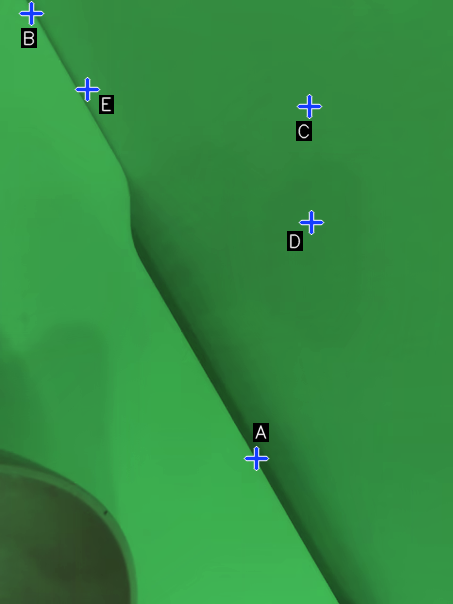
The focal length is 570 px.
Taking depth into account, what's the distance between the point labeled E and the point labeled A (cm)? Approximately 28.9 cm
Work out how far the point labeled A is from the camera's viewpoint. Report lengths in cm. Approximately 43.9 cm
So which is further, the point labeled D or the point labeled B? The point labeled B
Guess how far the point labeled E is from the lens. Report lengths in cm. Approximately 37.8 cm
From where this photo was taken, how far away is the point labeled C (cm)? Approximately 27.2 cm
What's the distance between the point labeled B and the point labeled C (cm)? Approximately 21.8 cm
